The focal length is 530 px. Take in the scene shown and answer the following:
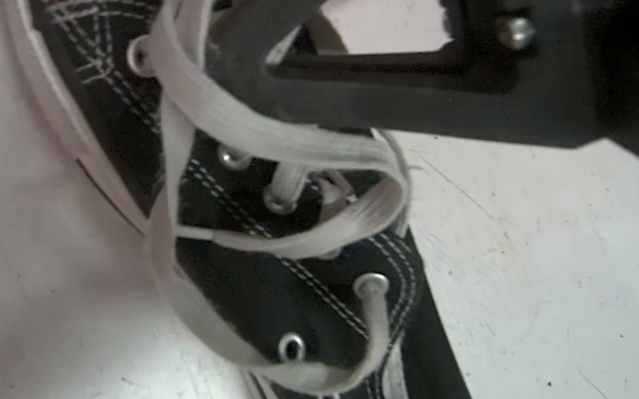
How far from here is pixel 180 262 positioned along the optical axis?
13.6 centimetres

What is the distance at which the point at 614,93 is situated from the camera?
0.351 ft

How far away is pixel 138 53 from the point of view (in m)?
0.123

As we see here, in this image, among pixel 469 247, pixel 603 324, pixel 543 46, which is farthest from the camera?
pixel 603 324

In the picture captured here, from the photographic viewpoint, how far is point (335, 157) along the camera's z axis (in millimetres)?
120

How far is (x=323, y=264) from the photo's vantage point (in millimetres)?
151

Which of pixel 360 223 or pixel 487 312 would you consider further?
pixel 487 312

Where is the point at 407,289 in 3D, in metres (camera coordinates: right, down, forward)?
(0.023, 0.023, 0.158)

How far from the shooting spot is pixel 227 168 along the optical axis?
0.445 ft

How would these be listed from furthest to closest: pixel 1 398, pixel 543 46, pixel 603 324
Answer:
1. pixel 603 324
2. pixel 1 398
3. pixel 543 46

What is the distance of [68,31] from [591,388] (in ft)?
0.862

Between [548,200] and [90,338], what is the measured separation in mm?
206

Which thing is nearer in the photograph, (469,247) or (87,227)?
(87,227)

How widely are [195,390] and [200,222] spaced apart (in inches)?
2.27

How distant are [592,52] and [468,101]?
0.072 feet

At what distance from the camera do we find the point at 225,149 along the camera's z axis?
0.438 ft

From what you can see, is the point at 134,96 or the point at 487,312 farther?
the point at 487,312

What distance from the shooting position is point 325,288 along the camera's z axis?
0.502 ft

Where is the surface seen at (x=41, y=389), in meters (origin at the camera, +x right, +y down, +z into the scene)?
(-0.077, 0.049, 0.140)

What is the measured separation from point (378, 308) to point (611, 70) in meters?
0.077

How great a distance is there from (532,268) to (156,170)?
0.184 m

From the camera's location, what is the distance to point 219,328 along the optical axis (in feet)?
0.445

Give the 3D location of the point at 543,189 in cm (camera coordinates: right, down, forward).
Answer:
(9.8, -0.6, 26.0)
